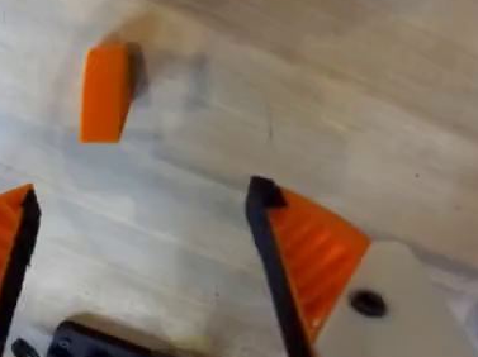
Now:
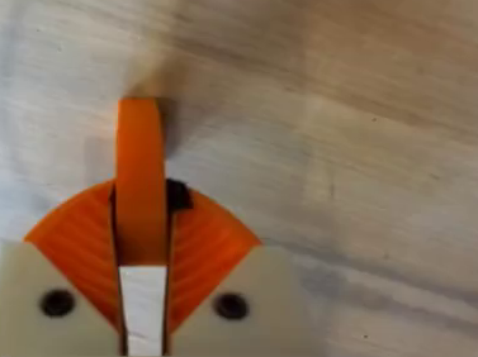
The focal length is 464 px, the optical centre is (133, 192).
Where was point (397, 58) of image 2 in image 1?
[319, 22]
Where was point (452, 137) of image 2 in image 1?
[364, 91]
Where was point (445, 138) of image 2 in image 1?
[359, 91]
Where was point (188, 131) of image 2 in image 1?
[155, 73]
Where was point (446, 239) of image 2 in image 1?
[365, 182]
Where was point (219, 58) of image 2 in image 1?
[182, 13]
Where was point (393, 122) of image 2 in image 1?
[318, 75]
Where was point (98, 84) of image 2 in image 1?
[86, 28]
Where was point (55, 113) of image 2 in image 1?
[49, 51]
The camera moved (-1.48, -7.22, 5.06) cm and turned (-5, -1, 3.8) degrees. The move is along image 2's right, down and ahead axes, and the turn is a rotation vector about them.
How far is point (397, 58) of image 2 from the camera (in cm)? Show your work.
Same point in image 1: (319, 22)
Lens distortion: small
With the camera's turn undone = (319, 22) rotated by (5, 1, -3.8) degrees = (322, -40)
Shift in y = -40 - 58 = -98 px
Pixels from centre = -40 - 192 = -232 px
Depth = (focal length × move down - pixels from centre × move ahead) / shift = (464 × (-7.22) - (-232) × 5.06) / (-98) = (-3350.08 - (-1173.92)) / (-98) = -2176.16 / (-98) = 22.2 cm
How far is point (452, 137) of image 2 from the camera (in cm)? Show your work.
Same point in image 1: (364, 91)
Lens distortion: small
With the camera's turn undone = (364, 91) rotated by (5, 1, -3.8) degrees = (371, 31)
Shift in y = 31 - 137 = -106 px
Pixels from centre = 31 - 192 = -161 px
Depth = (focal length × move down - pixels from centre × move ahead) / shift = (464 × (-7.22) - (-161) × 5.06) / (-106) = (-3350.08 - (-814.66)) / (-106) = -2535.42 / (-106) = 23.9 cm
